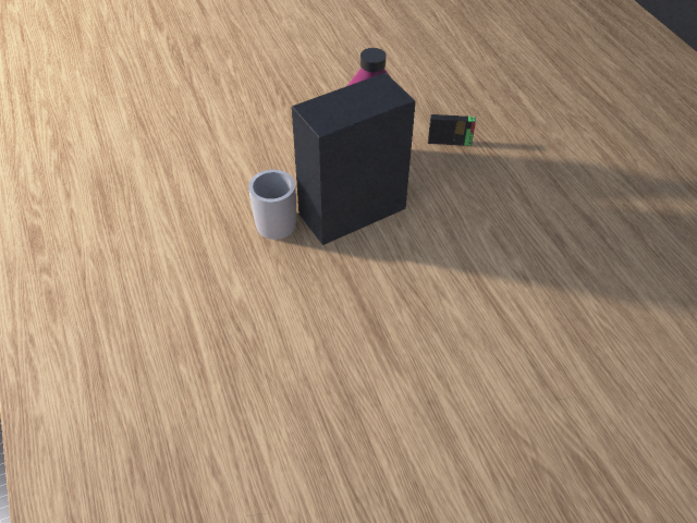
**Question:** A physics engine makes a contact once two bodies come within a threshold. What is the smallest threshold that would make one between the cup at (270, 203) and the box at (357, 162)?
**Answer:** 0.5 centimeters

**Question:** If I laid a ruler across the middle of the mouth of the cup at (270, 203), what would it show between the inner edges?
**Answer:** 4.4 centimeters

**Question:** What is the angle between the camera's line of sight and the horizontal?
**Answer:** 50°

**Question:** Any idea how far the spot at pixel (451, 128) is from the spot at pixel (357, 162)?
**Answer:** 22.0 centimeters

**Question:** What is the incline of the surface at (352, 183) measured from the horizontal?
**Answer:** 90°

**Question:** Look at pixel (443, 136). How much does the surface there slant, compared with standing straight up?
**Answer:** 0°

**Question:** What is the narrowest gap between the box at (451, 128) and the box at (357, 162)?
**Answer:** 9.9 centimeters

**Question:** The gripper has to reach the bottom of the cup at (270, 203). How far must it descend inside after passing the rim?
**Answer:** 6.0 centimeters

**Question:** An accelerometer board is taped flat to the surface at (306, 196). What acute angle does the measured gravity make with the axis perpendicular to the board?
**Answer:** 90°

